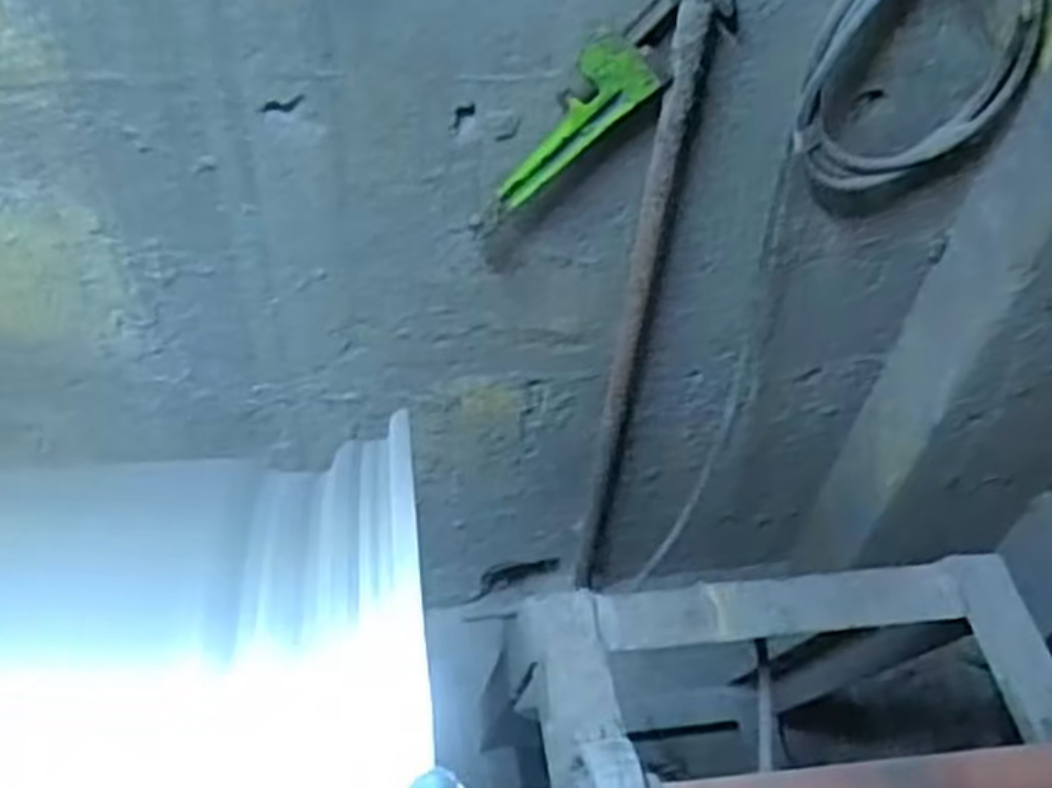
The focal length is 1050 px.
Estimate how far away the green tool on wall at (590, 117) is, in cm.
80.9
